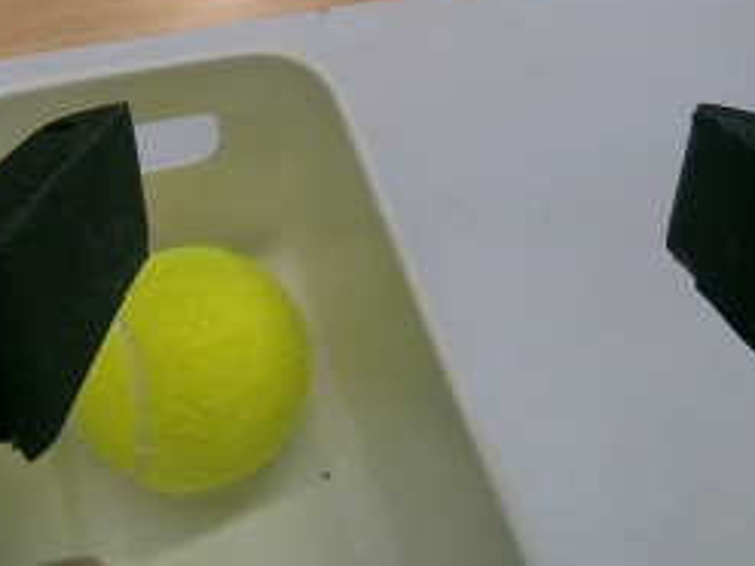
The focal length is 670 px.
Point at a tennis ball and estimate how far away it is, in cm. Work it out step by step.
Pixel: (187, 405)
Edge pixels: (148, 486), (257, 267)
Apparent size = √((257 − 148)² + (486 − 267)²) = 245 px
Physical size ≈ 6.2 cm
Depth = focal length × physical size ÷ apparent size = 670 × 6.2 ÷ 245 = 17.0 cm
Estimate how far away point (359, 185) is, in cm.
16.9
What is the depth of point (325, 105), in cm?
17.9
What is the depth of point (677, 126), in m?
0.323
